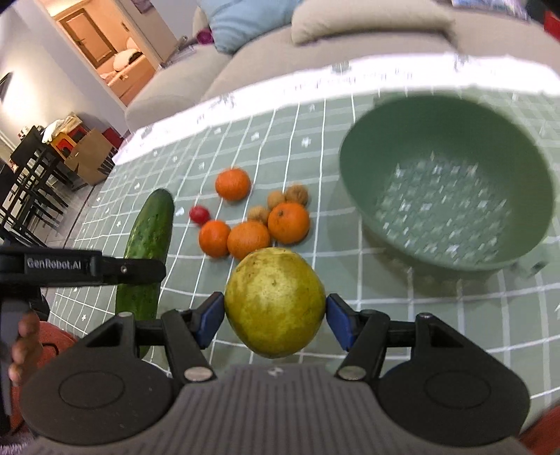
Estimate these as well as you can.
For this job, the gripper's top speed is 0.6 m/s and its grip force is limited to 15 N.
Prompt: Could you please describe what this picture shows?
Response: A black gripper is positioned at a large round yellow fruit on a table with a checked cloth, with smaller orange fruits, a long green item and a green bowl-like container nearby.

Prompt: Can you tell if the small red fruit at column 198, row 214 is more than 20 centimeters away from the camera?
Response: yes

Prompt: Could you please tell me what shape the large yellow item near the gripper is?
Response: It is round, roughly like a ball.

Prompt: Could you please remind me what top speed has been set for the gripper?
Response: 0.6 m/s

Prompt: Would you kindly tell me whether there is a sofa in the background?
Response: Yes, there is a sofa in the background.

